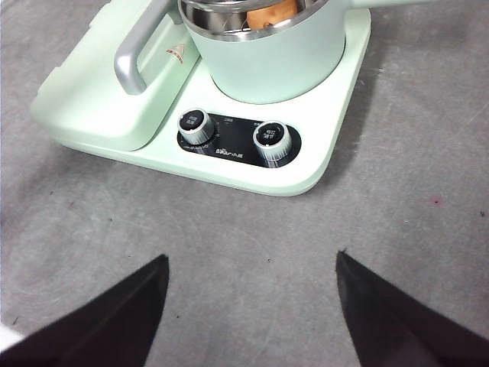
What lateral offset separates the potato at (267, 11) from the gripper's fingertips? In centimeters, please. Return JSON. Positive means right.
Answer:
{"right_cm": 1.3}
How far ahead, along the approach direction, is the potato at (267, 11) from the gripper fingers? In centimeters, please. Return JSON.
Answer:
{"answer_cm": 20.9}
